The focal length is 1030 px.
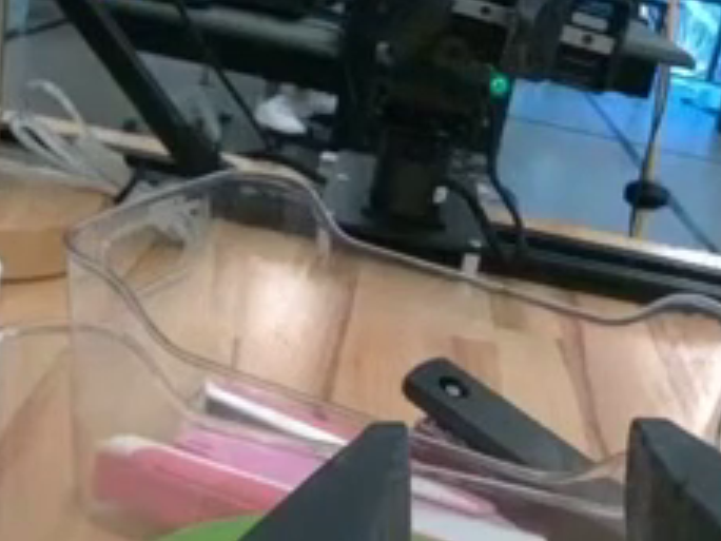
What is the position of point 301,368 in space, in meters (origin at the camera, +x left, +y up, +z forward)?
(0.030, -0.053, 0.555)

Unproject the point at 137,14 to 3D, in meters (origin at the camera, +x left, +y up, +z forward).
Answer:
(0.269, 0.311, 1.273)

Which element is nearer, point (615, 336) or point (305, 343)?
point (305, 343)

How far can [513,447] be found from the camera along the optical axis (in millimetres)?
401

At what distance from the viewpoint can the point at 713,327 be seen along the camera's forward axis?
2.438 ft

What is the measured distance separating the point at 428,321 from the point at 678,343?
0.18 m

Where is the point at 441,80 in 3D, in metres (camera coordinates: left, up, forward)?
(-0.058, 0.132, 0.718)

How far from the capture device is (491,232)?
0.76m

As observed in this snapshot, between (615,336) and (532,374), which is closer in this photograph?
(532,374)

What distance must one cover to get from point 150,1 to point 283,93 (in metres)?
0.20

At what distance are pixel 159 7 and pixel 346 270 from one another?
691 mm

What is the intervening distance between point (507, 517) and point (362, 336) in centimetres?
23.0

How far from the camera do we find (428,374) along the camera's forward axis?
0.43 m

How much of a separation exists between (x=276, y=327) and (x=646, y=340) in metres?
0.26

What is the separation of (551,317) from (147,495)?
379mm

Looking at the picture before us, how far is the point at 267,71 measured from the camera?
4.211ft

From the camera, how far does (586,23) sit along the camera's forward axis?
58.4 centimetres

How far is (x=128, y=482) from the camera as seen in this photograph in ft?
1.29

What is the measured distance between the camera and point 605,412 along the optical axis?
0.57m

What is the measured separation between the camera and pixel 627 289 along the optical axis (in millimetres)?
771
